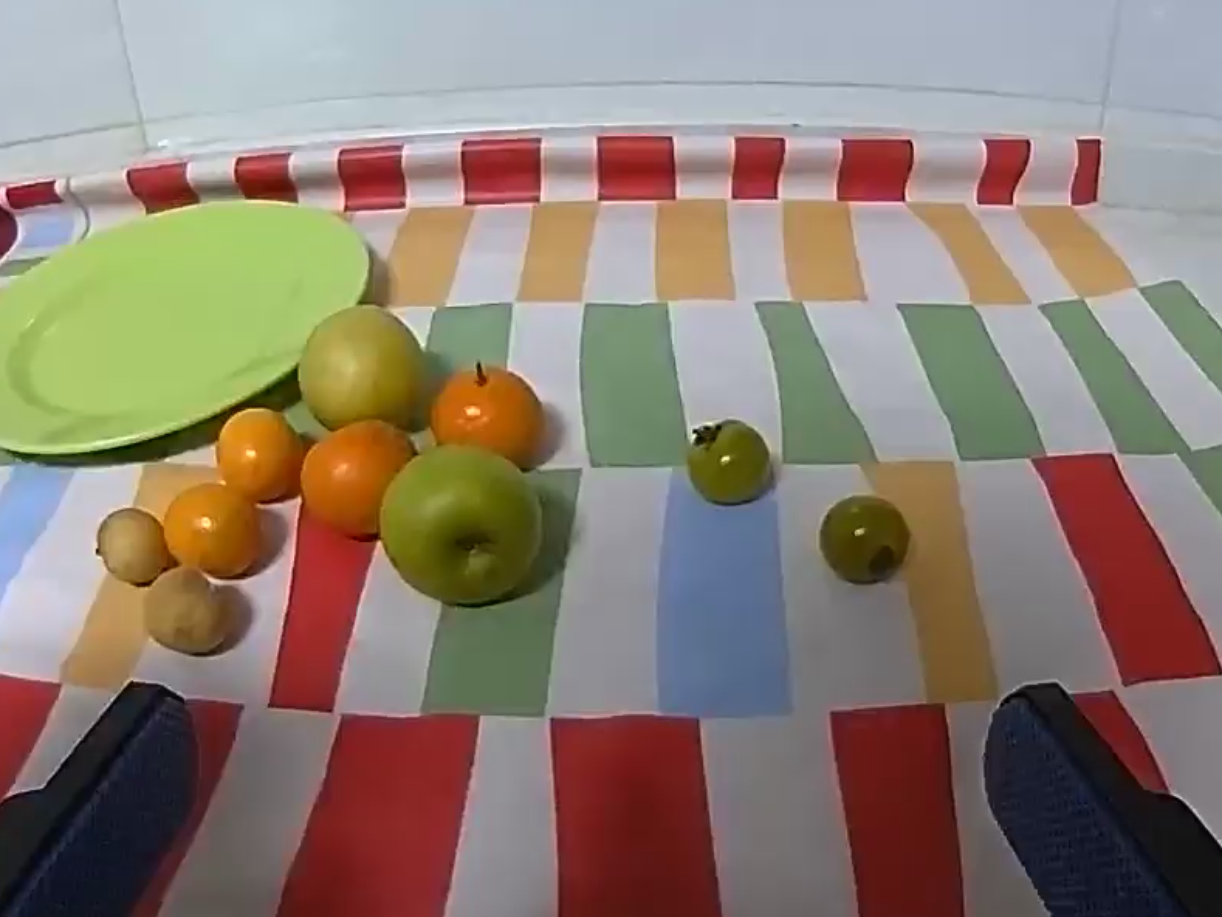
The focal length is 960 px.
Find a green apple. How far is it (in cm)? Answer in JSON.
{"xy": [462, 525], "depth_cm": 27.7}
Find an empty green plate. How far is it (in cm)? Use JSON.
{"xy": [155, 327], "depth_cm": 43.4}
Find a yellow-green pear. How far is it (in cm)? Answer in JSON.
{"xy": [361, 366], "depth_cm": 34.2}
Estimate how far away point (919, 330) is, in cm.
41.5
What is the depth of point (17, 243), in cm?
54.1
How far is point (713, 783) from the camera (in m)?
0.241
